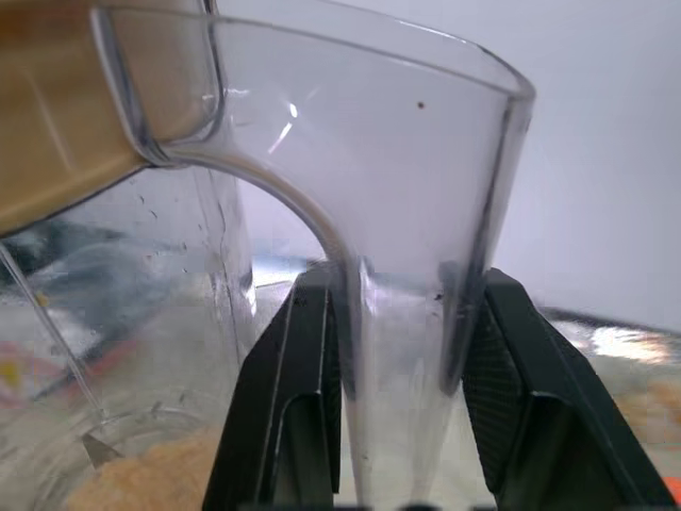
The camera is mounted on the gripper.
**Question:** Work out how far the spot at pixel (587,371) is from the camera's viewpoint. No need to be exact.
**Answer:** 0.06 m.

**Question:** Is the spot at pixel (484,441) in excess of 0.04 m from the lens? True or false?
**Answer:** True.

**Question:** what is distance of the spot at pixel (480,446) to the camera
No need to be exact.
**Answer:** 0.08 m.

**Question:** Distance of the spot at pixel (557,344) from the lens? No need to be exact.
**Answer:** 0.07 m.

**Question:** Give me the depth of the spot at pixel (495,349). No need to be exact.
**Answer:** 0.07 m.

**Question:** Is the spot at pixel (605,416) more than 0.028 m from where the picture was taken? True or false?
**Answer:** True.

